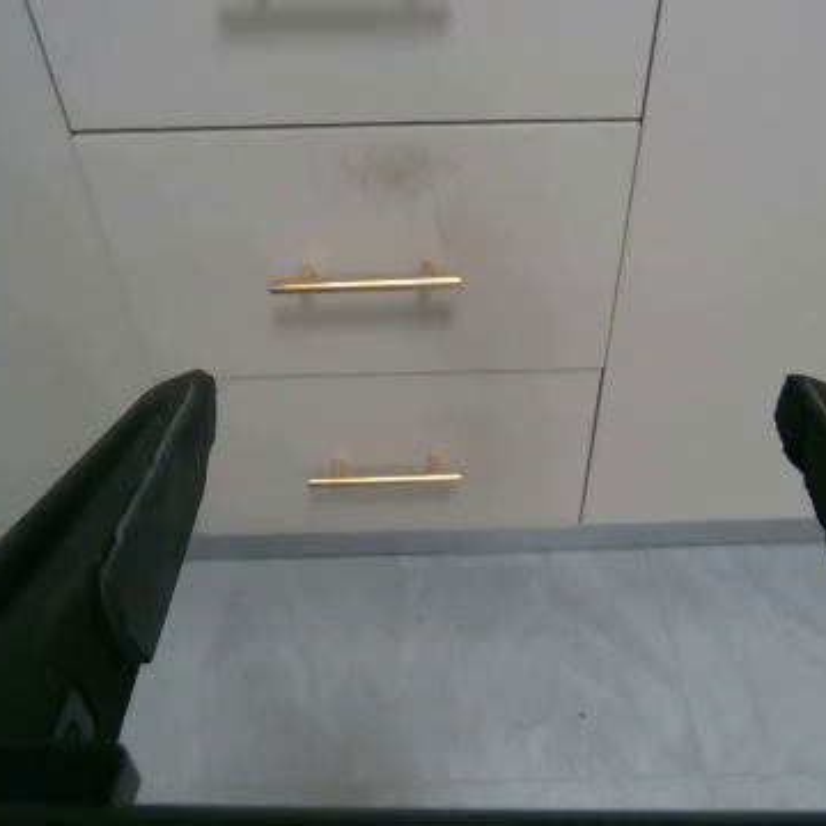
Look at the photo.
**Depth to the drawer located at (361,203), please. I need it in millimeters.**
601

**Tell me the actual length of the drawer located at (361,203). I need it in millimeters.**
420

